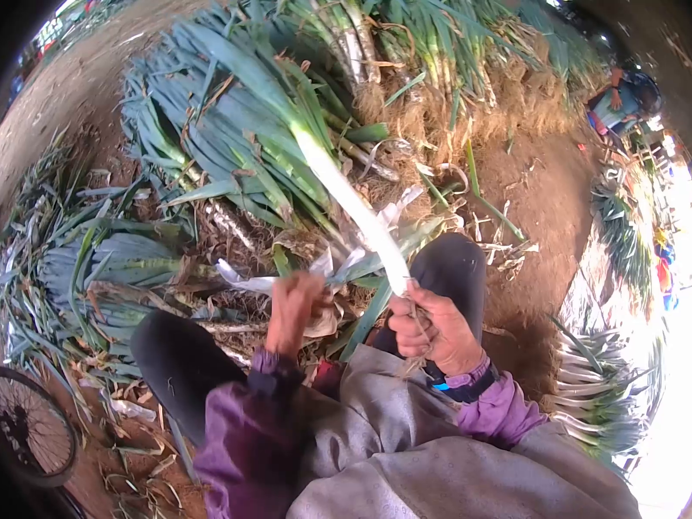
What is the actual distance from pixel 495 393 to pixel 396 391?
0.14 metres

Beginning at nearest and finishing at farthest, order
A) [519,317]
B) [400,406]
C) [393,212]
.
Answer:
[400,406] → [393,212] → [519,317]

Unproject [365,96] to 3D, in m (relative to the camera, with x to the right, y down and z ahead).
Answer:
(0.041, -0.399, 0.562)

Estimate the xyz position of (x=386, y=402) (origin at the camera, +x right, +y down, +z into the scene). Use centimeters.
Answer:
(5.5, 20.7, 34.3)

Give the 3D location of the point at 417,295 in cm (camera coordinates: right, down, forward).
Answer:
(8.4, 4.3, 30.4)

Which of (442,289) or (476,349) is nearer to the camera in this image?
(476,349)

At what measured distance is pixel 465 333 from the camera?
0.30 metres

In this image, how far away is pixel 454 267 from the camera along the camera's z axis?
41.6 cm

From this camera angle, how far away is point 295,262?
0.67m

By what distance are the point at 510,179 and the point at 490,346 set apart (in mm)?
752

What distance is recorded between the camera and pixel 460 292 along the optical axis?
403 mm

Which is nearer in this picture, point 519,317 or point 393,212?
point 393,212

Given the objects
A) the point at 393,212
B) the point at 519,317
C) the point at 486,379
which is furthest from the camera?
the point at 519,317

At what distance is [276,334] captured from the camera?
0.31 metres

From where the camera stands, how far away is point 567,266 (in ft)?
3.19

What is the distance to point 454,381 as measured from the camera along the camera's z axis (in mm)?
299

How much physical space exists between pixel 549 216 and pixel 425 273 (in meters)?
1.04

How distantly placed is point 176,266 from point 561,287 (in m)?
1.45

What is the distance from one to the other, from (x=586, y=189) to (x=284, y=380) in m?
2.05

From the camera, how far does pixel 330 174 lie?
0.37 m

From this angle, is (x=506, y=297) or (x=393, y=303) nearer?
(x=393, y=303)

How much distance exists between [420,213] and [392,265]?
36.0cm

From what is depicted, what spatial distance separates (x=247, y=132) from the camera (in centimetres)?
48.3
